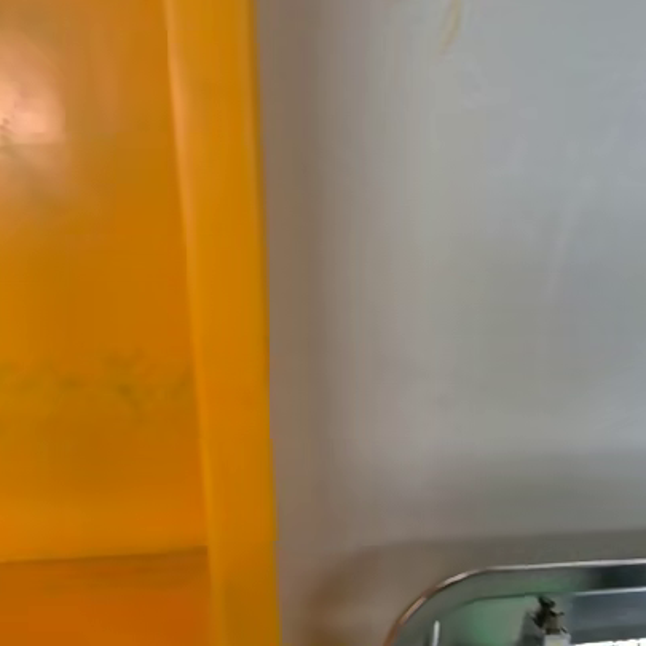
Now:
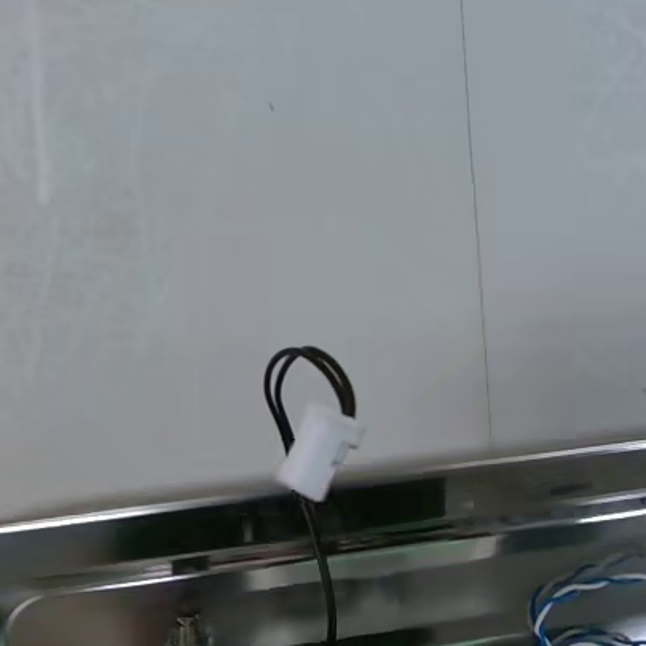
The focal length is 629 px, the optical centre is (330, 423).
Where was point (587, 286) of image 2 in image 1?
out of view
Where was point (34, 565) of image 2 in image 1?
[538, 590]
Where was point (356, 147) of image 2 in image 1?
out of view
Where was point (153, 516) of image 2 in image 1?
[612, 567]
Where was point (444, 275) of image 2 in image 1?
out of view
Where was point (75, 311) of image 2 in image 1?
[536, 423]
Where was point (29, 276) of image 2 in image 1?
[515, 400]
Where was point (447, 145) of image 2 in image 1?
out of view
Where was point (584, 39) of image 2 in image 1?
out of view
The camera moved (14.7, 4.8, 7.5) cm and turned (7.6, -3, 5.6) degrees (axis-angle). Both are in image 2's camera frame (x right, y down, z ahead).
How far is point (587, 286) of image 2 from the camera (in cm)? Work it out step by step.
Same point in image 1: out of view, so can't triangulate
Depth ≈ 15.4 cm
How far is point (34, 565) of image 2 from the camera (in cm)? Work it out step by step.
Same point in image 1: (538, 590)
Lens distortion: small
Without the rotation = (538, 590) rotated by (-7.6, 3, -5.6) degrees = (606, 663)
Shift in x = 606 - 34 = 572 px
Pixels from centre = 606 - 330 = 276 px
Depth = (focal length × move right - pixels from centre × move ahead) / shift = (629 × 14.7 - 276 × 7.5) / 572 = (9246.3 - 2070) / 572 = 7176.3 / 572 = 12.5 cm
